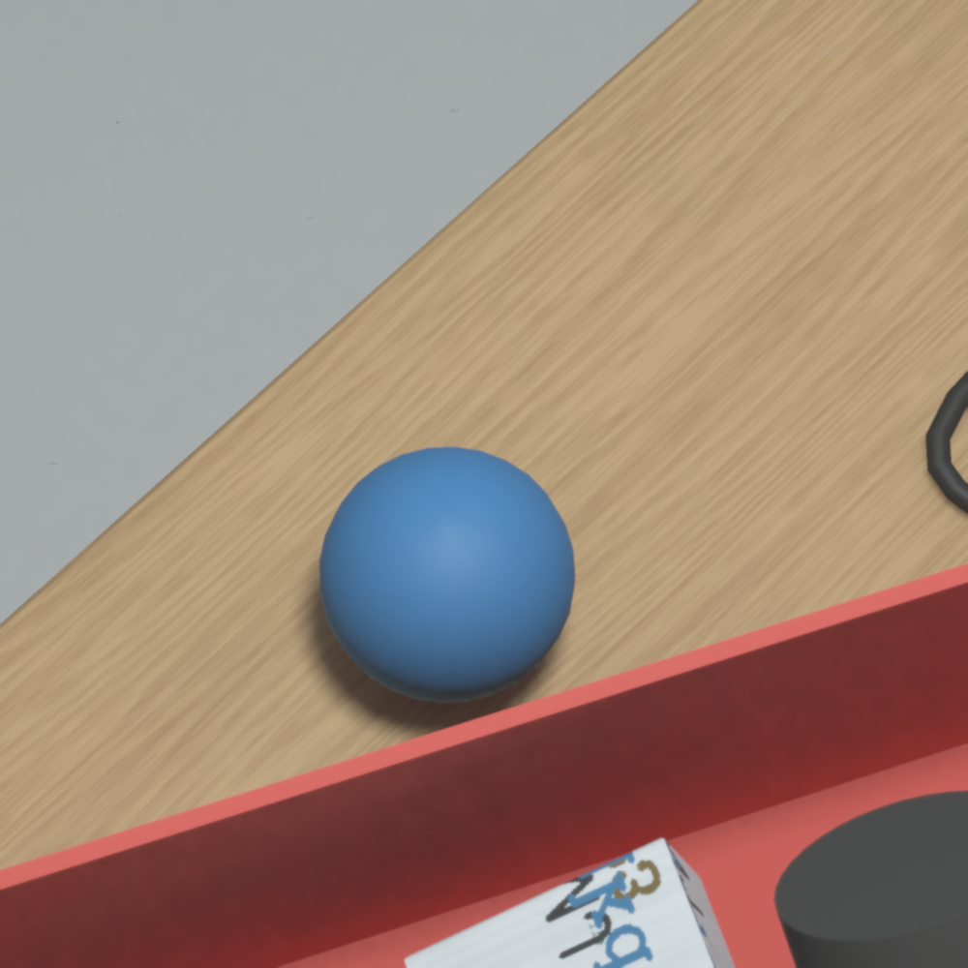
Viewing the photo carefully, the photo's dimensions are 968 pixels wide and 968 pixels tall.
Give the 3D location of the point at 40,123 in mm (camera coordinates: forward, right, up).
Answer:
(1921, -231, 187)

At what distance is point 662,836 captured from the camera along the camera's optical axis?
0.959 metres

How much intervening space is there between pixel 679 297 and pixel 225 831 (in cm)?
25.6

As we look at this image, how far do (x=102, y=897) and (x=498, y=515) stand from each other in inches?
5.85

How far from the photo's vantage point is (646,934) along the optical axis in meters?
0.838

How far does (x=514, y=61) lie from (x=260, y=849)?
3.664 feet

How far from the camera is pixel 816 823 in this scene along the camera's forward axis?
3.168 feet

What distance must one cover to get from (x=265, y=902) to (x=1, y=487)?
0.954 m

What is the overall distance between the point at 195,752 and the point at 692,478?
156mm

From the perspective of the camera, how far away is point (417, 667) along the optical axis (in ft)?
3.081

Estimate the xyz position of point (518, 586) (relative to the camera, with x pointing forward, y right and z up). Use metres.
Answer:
(0.934, 0.009, -0.026)

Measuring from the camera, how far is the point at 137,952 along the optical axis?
2.961 feet

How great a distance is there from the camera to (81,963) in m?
0.896

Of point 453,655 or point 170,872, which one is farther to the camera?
point 453,655

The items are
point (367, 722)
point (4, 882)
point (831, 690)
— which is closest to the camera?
point (4, 882)

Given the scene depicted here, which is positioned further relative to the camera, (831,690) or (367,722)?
(367,722)

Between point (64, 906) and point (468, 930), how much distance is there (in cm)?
9.4

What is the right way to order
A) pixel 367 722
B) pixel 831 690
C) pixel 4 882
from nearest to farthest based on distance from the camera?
pixel 4 882
pixel 831 690
pixel 367 722

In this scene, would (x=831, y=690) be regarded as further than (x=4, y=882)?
Yes

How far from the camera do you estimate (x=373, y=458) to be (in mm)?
1013

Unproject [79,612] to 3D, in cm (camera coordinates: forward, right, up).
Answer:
(99.3, -10.9, -3.4)

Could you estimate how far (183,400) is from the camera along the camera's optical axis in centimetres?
185.2

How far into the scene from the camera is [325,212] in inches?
74.77
